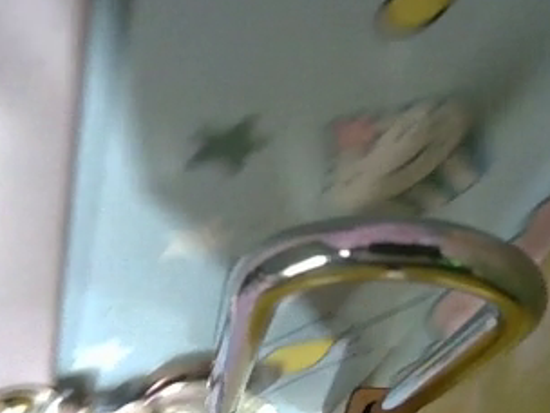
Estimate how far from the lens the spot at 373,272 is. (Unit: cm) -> Around 6.6 centimeters.
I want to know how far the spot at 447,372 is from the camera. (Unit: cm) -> The depth is 8.4 centimeters.
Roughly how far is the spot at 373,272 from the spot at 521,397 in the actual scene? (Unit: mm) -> Around 43 millimeters.
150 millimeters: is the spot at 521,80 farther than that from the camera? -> no
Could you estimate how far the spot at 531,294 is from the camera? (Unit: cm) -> Roughly 6.7 centimeters.
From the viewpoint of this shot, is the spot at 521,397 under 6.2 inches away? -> yes
